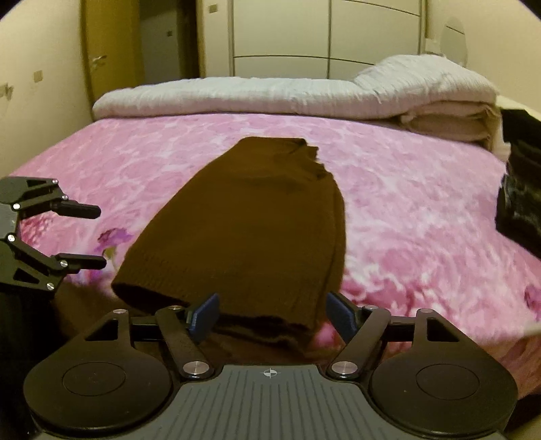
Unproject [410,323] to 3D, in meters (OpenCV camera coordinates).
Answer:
(0.050, 0.032, 0.077)

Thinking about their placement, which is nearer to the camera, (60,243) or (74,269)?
(74,269)

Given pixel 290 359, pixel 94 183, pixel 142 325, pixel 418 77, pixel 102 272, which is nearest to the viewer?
pixel 142 325

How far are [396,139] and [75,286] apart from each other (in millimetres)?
906

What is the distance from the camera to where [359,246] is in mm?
295

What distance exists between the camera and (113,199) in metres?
0.391

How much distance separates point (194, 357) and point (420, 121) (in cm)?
107.8

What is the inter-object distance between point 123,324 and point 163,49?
3.317 m

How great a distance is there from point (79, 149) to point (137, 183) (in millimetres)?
543

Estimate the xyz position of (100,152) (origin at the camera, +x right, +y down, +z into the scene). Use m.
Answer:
(-0.541, -0.260, 0.635)

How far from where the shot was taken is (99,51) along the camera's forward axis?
128.4 centimetres

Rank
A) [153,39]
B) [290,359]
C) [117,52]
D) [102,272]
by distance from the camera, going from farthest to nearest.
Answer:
1. [153,39]
2. [117,52]
3. [102,272]
4. [290,359]

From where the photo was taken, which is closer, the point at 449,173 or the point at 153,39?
the point at 449,173

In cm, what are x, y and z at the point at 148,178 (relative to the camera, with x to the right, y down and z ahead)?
(-24.8, -11.1, 45.8)

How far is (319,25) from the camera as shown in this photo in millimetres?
1482

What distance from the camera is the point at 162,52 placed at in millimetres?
2219

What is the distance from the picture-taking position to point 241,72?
1.823 metres

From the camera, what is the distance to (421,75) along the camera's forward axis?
2.384 ft

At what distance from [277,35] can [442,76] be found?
150.4cm

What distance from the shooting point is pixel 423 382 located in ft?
0.149

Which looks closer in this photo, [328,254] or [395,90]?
[328,254]

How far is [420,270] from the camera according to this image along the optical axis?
259 millimetres

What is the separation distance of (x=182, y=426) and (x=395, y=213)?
0.393 metres
